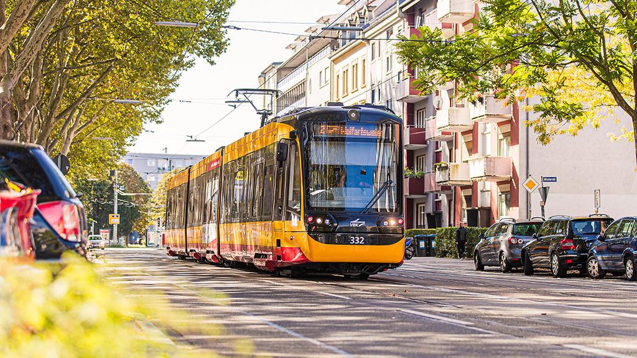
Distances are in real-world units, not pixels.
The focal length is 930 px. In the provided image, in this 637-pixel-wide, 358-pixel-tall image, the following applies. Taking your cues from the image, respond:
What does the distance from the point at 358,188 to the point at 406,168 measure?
122ft

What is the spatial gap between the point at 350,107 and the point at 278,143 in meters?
1.62

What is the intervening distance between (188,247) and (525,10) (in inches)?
563

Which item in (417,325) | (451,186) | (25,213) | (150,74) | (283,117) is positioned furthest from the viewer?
(451,186)

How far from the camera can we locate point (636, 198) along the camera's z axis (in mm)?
44500

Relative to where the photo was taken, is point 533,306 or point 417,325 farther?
point 533,306

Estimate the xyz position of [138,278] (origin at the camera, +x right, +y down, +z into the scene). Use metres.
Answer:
(-3.69, 2.05, 19.02)

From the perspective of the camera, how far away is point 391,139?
18547 millimetres

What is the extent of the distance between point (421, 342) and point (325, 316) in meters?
2.48

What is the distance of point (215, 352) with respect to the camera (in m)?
7.39

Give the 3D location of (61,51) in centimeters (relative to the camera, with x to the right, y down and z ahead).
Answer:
(-973, -484, 3509)

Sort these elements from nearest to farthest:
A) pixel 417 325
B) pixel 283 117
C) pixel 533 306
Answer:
pixel 417 325 → pixel 533 306 → pixel 283 117

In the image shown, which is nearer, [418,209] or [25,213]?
[25,213]

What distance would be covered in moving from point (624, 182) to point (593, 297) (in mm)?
31176

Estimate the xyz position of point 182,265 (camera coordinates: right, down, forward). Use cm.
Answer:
(-416, 266, 2839)

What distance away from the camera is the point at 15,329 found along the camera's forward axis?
13.0 ft

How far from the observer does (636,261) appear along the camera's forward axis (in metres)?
20.7

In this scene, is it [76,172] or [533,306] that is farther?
[76,172]

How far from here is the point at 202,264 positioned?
29734 millimetres

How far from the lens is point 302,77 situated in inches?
3140

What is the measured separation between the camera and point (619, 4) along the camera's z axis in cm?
2389

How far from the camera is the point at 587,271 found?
2317cm

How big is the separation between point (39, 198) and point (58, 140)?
35.8 metres
